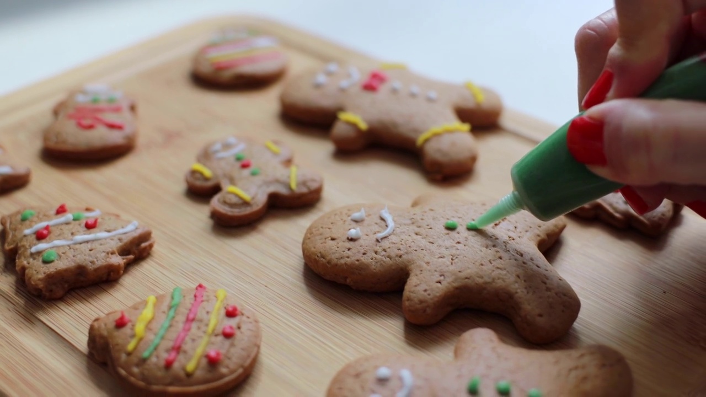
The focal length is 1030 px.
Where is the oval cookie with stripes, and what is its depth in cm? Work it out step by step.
Location: (178, 342)
Edge pixels: (88, 346), (259, 341)
Span in pixels = √((259 - 88)² + (346 - 341)²) = 171 px
True span ≈ 4.5 cm
Depth = focal length · true span / span in pixels = 1030 · 4.5 / 171 = 27.1 cm
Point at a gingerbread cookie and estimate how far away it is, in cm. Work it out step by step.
Location: (488, 373)
Edge pixels: (335, 375), (630, 369)
Span in pixels = √((630 - 335)² + (375 - 369)²) = 295 px
True span ≈ 7.5 cm
Depth = focal length · true span / span in pixels = 1030 · 7.5 / 295 = 26.2 cm
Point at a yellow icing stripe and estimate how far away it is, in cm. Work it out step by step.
Location: (208, 333)
Edge pixels: (189, 374), (224, 289)
Span in pixels = √((224 - 189)² + (374 - 289)²) = 92 px
True span ≈ 2.4 cm
Depth = focal length · true span / span in pixels = 1030 · 2.4 / 92 = 26.9 cm
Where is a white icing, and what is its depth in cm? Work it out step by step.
Location: (83, 239)
Edge pixels: (30, 250), (137, 225)
Span in pixels = √((137 - 30)² + (250 - 225)²) = 110 px
True span ≈ 3.2 cm
Depth = focal length · true span / span in pixels = 1030 · 3.2 / 110 = 30.0 cm
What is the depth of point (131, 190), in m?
0.338
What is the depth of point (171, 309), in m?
0.278
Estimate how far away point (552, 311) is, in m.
0.280
